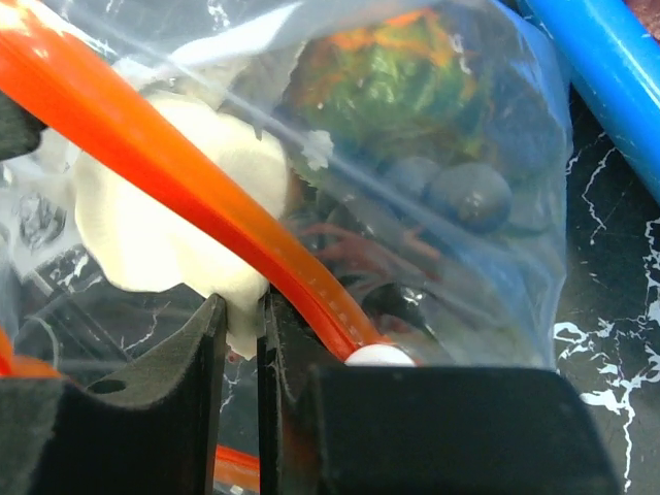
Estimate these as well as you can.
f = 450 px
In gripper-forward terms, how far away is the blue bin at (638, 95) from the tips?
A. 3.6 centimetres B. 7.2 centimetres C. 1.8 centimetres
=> A
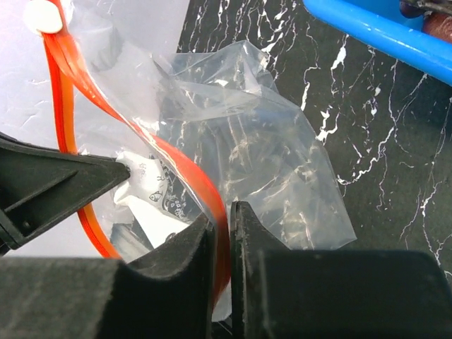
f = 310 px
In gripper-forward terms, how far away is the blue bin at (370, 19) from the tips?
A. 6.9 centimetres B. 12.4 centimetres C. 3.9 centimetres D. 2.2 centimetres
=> B
